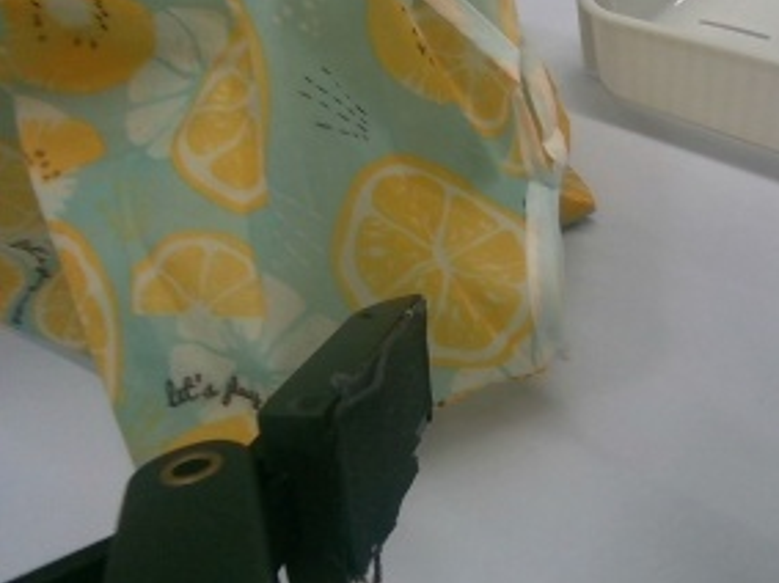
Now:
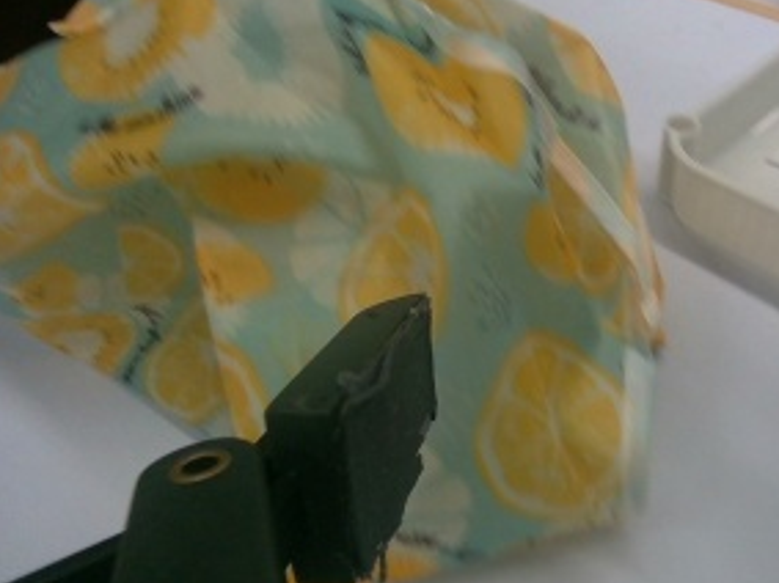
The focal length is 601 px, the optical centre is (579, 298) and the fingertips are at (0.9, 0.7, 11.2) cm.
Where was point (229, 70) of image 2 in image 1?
out of view
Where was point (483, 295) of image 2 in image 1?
[320, 93]
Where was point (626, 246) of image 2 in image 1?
[508, 64]
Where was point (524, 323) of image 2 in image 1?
[387, 139]
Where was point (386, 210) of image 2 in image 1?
[227, 49]
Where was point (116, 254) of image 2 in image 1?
out of view
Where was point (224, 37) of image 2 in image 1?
out of view
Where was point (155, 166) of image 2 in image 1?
out of view
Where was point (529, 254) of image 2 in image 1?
[380, 55]
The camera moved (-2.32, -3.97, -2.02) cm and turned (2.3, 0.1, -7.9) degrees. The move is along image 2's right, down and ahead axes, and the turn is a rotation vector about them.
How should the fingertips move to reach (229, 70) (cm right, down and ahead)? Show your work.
Same point in image 1: out of view, so can't triangulate
Depth ≈ 15.7 cm
Right of the camera ≈ -9.2 cm
Down from the camera ≈ -6.1 cm
From the fingertips = (right, down, depth) − fingertips = (-9.2, -6.1, 15.7) − (0.9, 0.7, 11.2) = (-10.1, -6.8, 4.5) cm
Between the fingers? no
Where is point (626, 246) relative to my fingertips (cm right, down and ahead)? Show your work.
Same point in image 1: (508, 64)
Lens distortion: small
Corrected for the turn = (508, 64) rotated by (-2.3, -0.1, 7.9) degrees = (539, 84)
Disparity in y = 84 − 246 = -162 px
Pixels from centre = 84 − 298 = -214 px
Depth = (focal length × move down − pixels from centre × move ahead) / disparity = (601 × (-3.97) − (-214) × (-2.02)) / (-162) = (-2385.97 − 432.28) / (-162) = -2818.25 / (-162) = 17.4 cm
Right of the camera = (x − centre x) × depth / focal length = (626 − 579) × 17.4 / 601 = 1.4 cm
Down from the camera = (y − centre y) × depth / focal length = (246 − 298) × 17.4 / 601 = -1.5 cm
From the fingertips = (right, down, depth) − fingertips = (1.4, -1.5, 17.4) − (0.9, 0.7, 11.2) = (0.5, -2.2, 6.2) cm
Between the fingers? no
